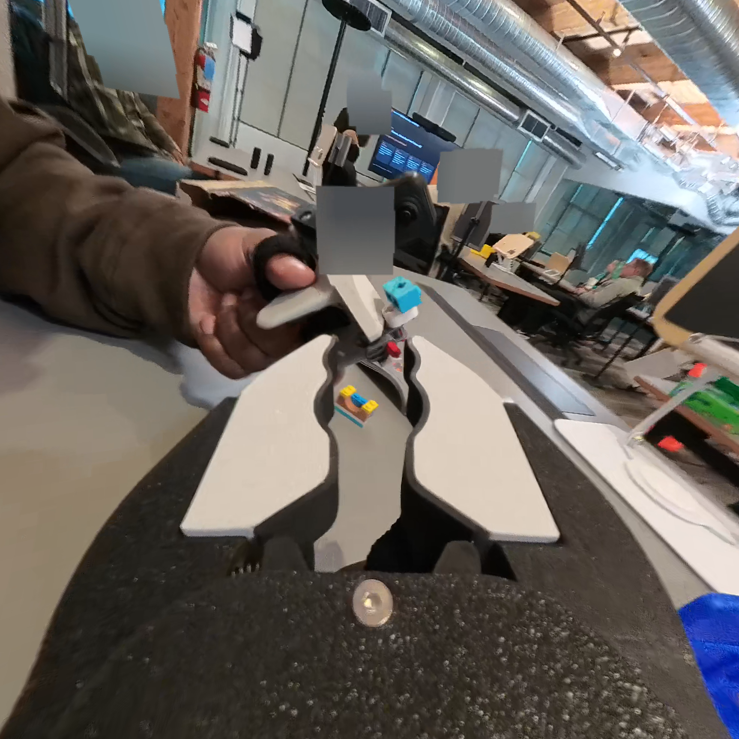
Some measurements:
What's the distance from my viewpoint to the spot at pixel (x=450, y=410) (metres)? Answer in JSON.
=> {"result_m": 0.092}
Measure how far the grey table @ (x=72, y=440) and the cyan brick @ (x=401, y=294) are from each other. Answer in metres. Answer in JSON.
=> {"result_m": 0.202}
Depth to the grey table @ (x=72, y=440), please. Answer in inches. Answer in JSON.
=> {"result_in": 7.7}
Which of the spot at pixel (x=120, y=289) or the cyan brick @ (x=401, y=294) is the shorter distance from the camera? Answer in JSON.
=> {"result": "cyan brick @ (x=401, y=294)"}
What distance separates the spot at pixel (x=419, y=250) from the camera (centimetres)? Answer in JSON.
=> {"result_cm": 235.2}
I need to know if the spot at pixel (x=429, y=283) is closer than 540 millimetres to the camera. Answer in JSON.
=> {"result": false}
